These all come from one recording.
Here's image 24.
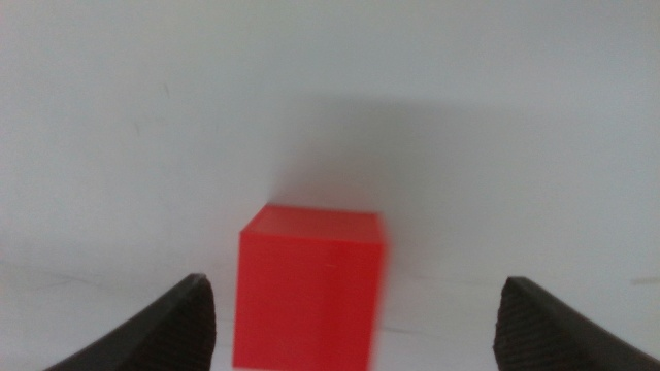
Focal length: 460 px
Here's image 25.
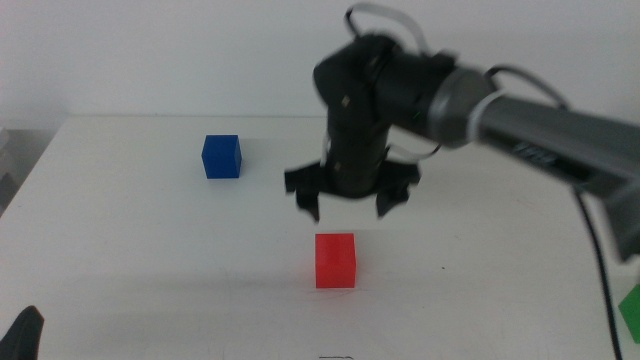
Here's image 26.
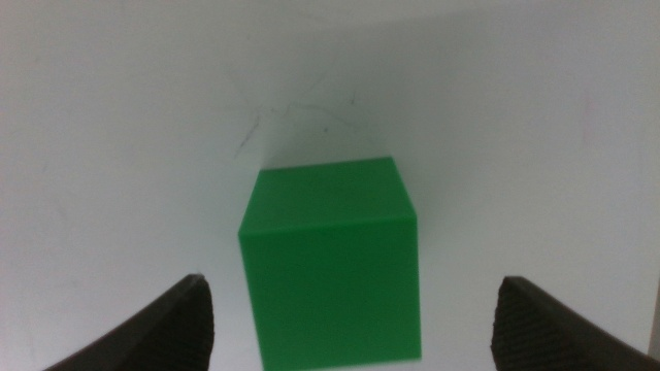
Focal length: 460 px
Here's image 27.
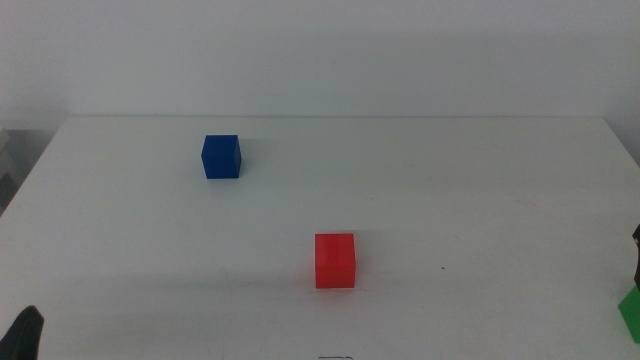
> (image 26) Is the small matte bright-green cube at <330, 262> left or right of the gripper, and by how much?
6 mm to the left
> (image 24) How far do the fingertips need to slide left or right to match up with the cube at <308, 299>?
13 mm to the left
